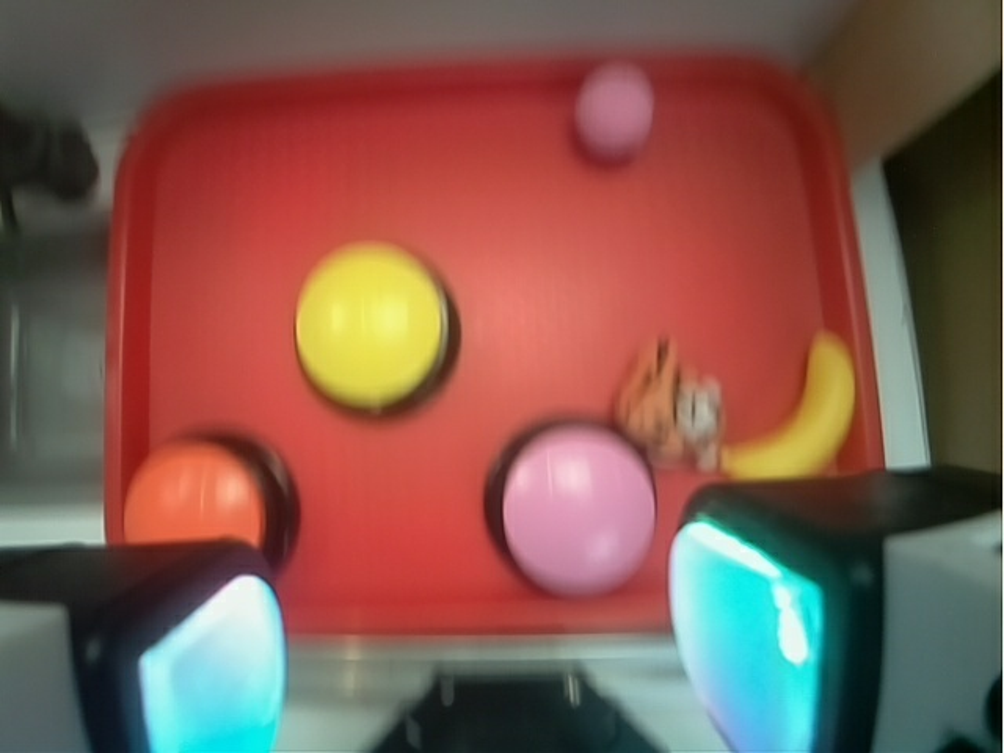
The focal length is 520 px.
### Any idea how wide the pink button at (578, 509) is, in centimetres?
Roughly 7.1 centimetres

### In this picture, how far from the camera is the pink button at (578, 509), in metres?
Roughly 0.237 metres

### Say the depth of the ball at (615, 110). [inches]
Roughly 10.7 inches

